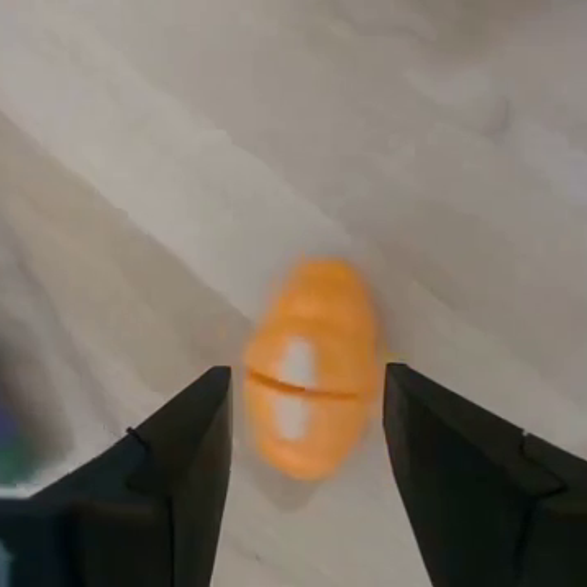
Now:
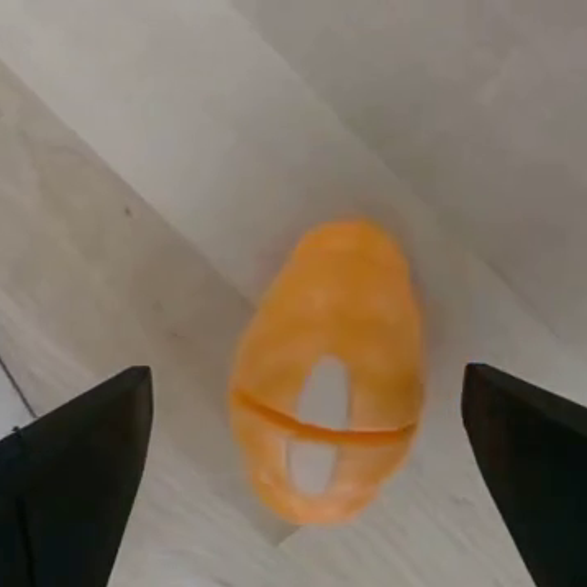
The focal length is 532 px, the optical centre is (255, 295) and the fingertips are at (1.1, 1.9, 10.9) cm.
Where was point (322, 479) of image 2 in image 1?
[301, 426]
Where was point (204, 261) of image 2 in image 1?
[219, 296]
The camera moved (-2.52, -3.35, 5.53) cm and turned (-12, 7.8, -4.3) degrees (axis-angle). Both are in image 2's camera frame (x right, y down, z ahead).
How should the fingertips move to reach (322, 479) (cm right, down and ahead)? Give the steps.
In image 1: (301, 426)
Lens distortion: small
Corrected for the turn = (301, 426) rotated by (12, -7.8, 4.3) degrees = (222, 312)
Shift in y = 312 - 479 = -167 px
Pixels from centre = 312 - 295 = 17 px
Depth = (focal length · move down - pixels from centre · move ahead) / shift = (532 · (-3.35) - 17 · 5.53) / (-167) = (-1782.2 - 94.01) / (-167) = -1876.21 / (-167) = 11.2 cm
Right of the camera = (x - centre x) · depth / focal length = (322 - 255) · 11.2 / 532 = 1.4 cm
Down from the camera = (y - centre y) · depth / focal length = (479 - 295) · 11.2 / 532 = 3.9 cm
From the fingertips = (right, down, depth) - fingertips = (1.4, 3.9, 11.2) - (1.1, 1.9, 10.9) = (0.3, 2.0, 0.3) cm
Between the fingers? no
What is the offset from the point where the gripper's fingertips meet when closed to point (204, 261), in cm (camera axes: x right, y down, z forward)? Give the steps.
In image 1: (219, 296)
Lens distortion: small
Corrected for the turn = (219, 296) rotated by (12, -7.8, 4.3) degrees = (148, 176)
Shift in y = 176 - 261 = -85 px
Pixels from centre = 176 - 295 = -119 px
Depth = (focal length · move down - pixels from centre · move ahead) / shift = (532 · (-3.35) - (-119) · 5.53) / (-85) = (-1782.2 - (-658.07)) / (-85) = -1124.13 / (-85) = 13.2 cm
Right of the camera = (x - centre x) · depth / focal length = (204 - 255) · 13.2 / 532 = -1.3 cm
Down from the camera = (y - centre y) · depth / focal length = (261 - 295) · 13.2 / 532 = -0.8 cm
From the fingertips = (right, down, depth) - fingertips = (-1.3, -0.8, 13.2) - (1.1, 1.9, 10.9) = (-2.4, -2.7, 2.3) cm
Between the fingers? no
